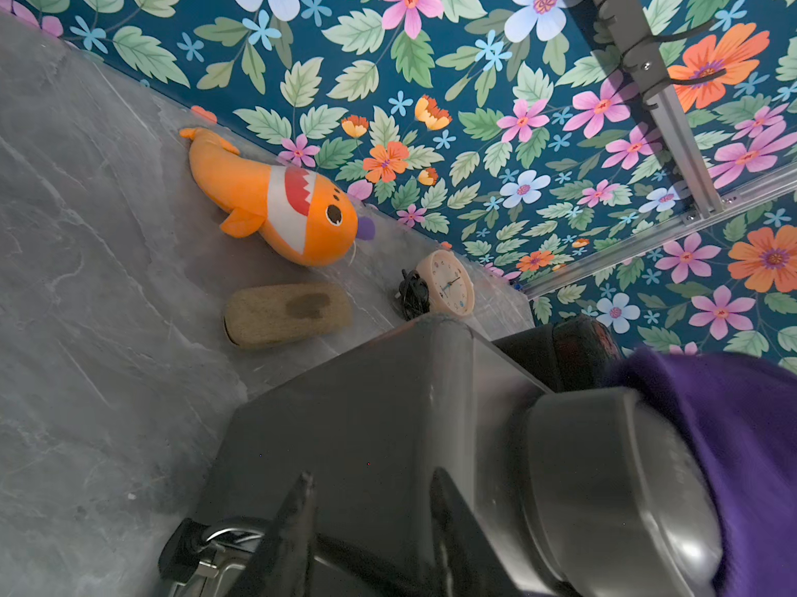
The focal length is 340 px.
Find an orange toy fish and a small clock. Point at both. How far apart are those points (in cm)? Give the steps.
Orange toy fish: at (281, 202), depth ≈ 37.4 cm
Small clock: at (442, 271), depth ≈ 63.1 cm
Difference in the image plane ≈ 22.8 cm
Depth difference = 63.1 - 37.4 = 25.7 cm
Distance = √(difference in the image plane² + depth difference²) = √(22.8² + 25.7²) = 34.4 cm
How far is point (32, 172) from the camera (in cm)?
30.5
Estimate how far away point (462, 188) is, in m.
0.627
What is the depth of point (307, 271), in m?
0.466
